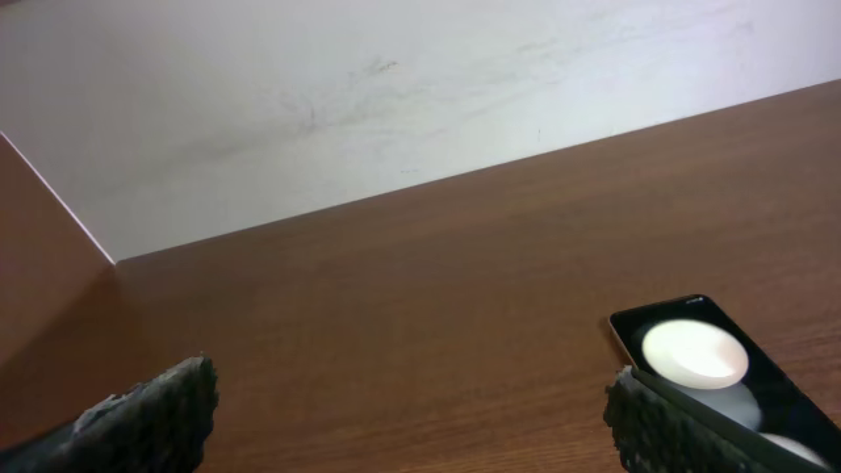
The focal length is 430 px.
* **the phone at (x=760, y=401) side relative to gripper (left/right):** Right
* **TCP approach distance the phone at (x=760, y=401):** 0.098 m
